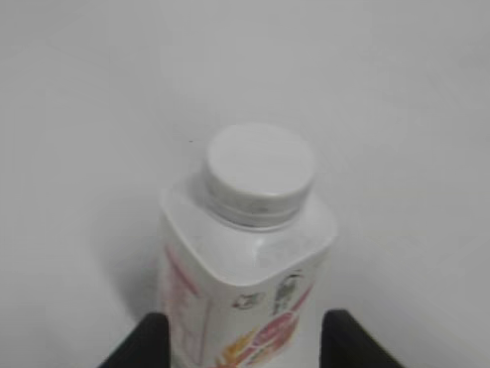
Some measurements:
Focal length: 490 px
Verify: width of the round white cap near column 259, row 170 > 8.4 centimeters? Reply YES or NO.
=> NO
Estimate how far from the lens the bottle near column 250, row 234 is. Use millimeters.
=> The depth is 164 millimeters.
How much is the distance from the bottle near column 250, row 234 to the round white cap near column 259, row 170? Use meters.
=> It comes to 0.022 meters.
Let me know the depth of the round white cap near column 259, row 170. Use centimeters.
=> 16.0 centimeters.
